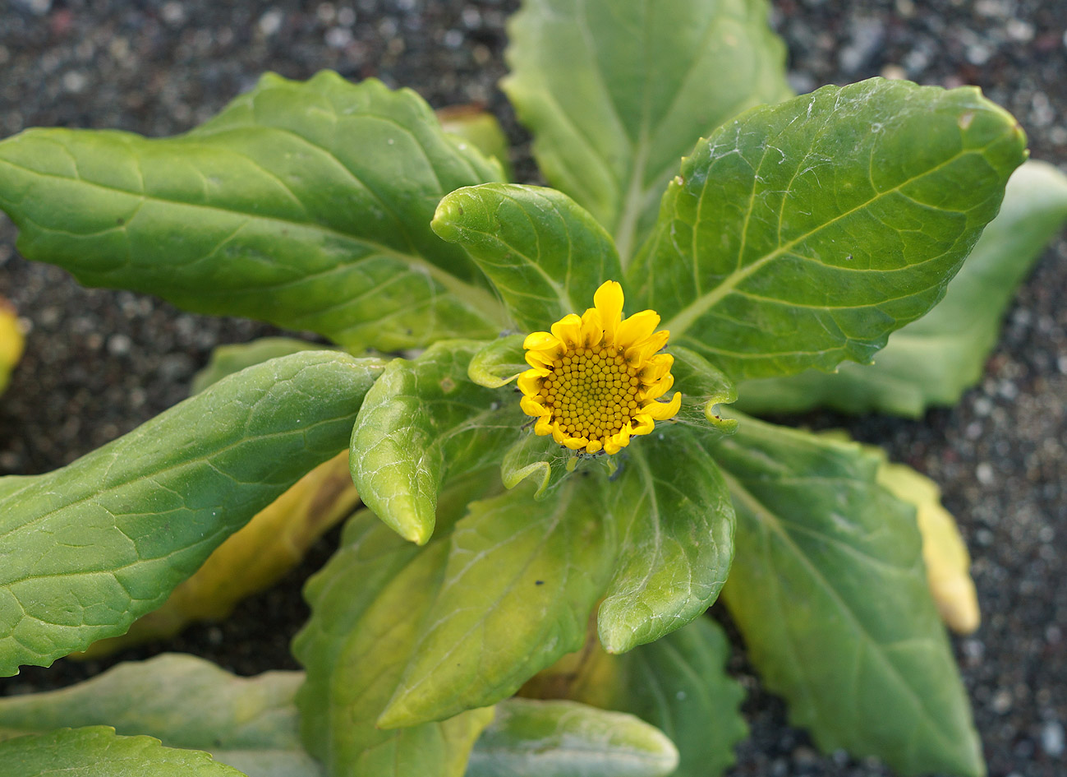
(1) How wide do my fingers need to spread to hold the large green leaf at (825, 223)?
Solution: 2.0 inches.
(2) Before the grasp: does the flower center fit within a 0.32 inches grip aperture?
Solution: No.
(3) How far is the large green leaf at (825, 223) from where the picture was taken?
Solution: 10.5 inches.
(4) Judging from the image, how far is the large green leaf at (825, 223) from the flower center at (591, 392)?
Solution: 2.3 inches.
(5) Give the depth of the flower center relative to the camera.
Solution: 10.6 inches.
